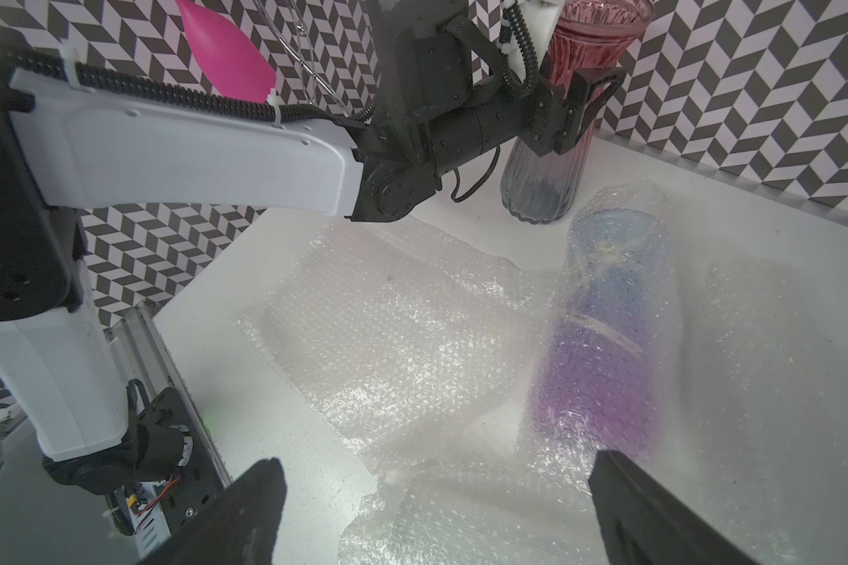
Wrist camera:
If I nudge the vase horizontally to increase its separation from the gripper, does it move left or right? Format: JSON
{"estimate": "right"}
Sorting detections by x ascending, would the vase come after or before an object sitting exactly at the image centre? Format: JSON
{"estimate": "after"}
